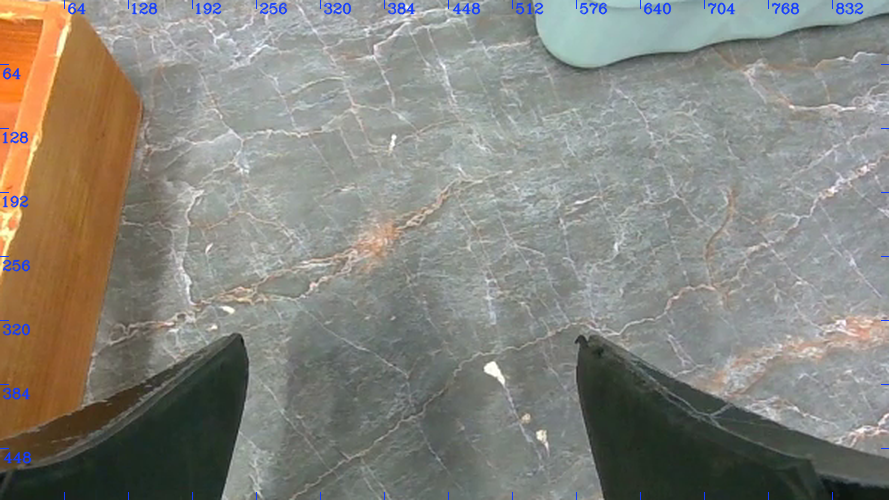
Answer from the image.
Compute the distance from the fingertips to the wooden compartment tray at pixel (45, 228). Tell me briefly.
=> My estimate: 100 mm.
